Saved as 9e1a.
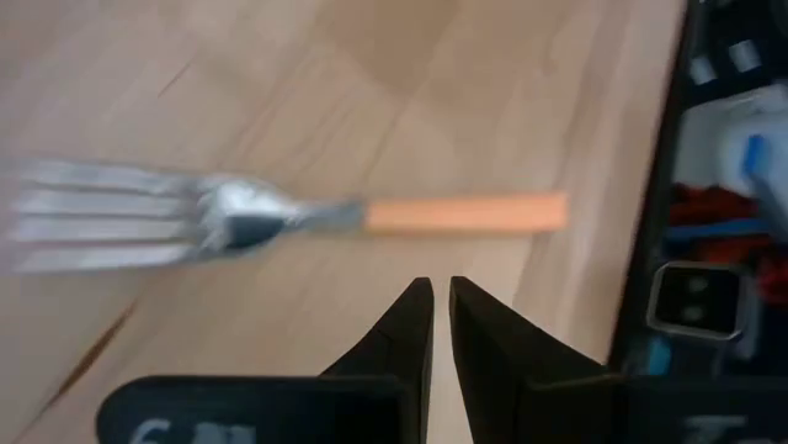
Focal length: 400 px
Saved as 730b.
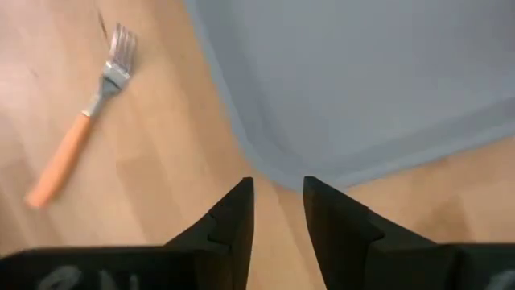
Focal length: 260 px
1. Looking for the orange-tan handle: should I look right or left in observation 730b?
left
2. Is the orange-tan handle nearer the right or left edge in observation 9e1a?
right
